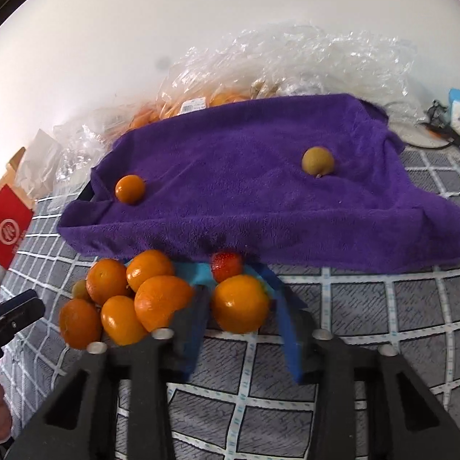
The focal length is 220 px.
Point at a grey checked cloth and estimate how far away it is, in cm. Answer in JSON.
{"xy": [241, 372], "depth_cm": 10.9}
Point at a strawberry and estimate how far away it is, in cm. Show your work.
Location: (224, 264)
Opposite edges: (211, 270), (241, 257)
Size in pixels = √((241 − 211)² + (270 − 257)²) = 33 px
Real size ≈ 2.0 cm
Depth = focal length × real size ÷ size in pixels = 220 × 2.0 ÷ 33 = 13.3 cm
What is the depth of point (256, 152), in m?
0.221
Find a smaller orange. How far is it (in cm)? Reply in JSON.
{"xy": [130, 188], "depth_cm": 20.5}
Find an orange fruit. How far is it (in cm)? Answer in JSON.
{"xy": [241, 302], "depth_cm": 10.3}
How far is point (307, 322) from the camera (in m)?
0.086
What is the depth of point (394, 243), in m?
0.110
